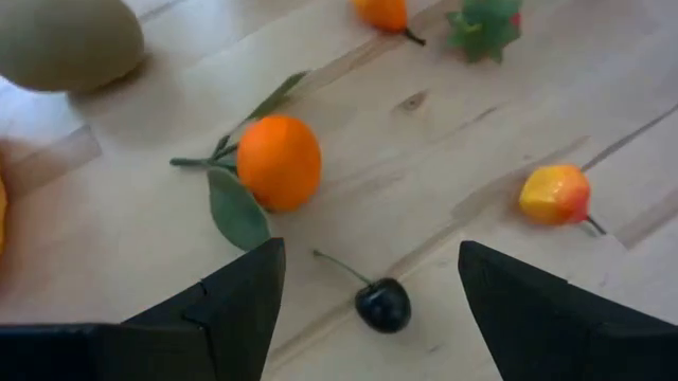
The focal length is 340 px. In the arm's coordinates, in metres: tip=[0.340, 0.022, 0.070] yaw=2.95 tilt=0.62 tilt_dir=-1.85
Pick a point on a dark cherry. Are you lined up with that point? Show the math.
Dark cherry: pixel (382, 305)
Spot straight below the gripper: (355, 266)
Gap right in the image ≈ 0.010 m
Gap up in the image ≈ -0.018 m
Image right, in the arm's axes = (cos(yaw), sin(yaw)) = (cos(2.95), sin(2.95)) = (-0.982, 0.190)
Image up, in the arm's axes = (-sin(yaw), cos(yaw)) = (-0.190, -0.982)
Move = gap right × image right + gap up × image up = 0.010 × (-0.982, 0.190) + (-0.018) × (-0.190, -0.982) = (-0.006, 0.020) m
Goal = tip + move = (0.340, 0.022) + (-0.006, 0.020) = (0.334, 0.042) m
Distance to move = √((-0.006)² + 0.020²) = 0.021 m
Lined up (within 0.02 m)? 0.021 ≥ 0.02, so no
